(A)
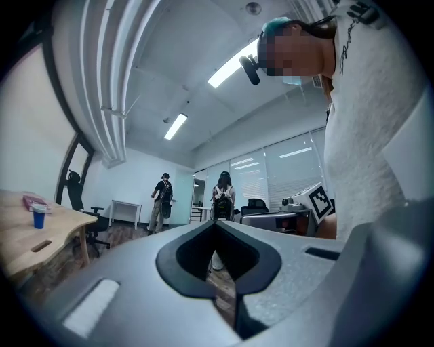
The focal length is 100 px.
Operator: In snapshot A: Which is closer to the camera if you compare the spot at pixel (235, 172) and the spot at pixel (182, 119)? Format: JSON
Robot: {"value": "spot at pixel (182, 119)"}
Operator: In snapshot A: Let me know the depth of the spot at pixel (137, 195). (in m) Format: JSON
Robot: {"value_m": 2.91}
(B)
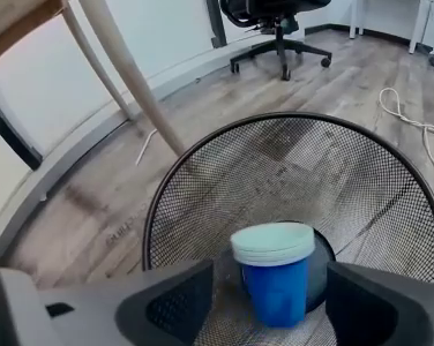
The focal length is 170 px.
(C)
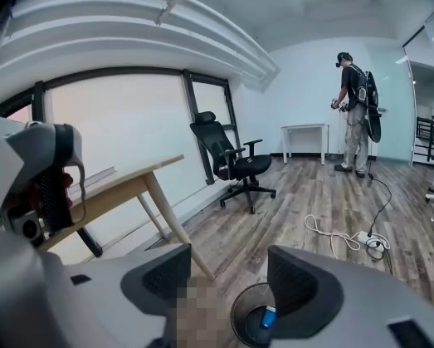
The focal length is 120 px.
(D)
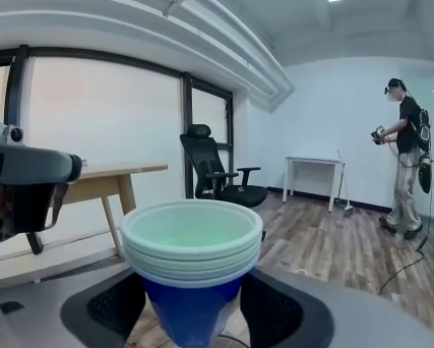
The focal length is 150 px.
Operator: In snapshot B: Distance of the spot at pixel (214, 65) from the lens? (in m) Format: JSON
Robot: {"value_m": 1.20}
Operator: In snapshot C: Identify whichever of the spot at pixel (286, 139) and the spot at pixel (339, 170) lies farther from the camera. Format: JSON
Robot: {"value": "spot at pixel (286, 139)"}
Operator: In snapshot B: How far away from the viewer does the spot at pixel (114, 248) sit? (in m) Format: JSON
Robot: {"value_m": 0.47}
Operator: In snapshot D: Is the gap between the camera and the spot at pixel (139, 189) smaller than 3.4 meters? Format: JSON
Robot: {"value": true}
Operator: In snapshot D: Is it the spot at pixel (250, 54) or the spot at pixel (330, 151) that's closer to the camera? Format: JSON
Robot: {"value": "spot at pixel (250, 54)"}
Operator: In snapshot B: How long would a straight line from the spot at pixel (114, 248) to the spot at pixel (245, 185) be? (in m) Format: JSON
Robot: {"value_m": 0.41}
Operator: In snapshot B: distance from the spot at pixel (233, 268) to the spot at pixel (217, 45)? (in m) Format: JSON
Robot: {"value_m": 1.74}
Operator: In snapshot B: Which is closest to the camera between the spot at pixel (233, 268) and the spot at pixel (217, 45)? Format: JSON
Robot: {"value": "spot at pixel (233, 268)"}
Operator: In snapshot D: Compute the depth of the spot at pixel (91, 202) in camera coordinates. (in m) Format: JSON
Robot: {"value_m": 1.09}
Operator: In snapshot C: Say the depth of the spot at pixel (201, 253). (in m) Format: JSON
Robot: {"value_m": 0.86}
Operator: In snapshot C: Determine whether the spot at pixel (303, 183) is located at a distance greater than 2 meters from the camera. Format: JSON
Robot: {"value": false}
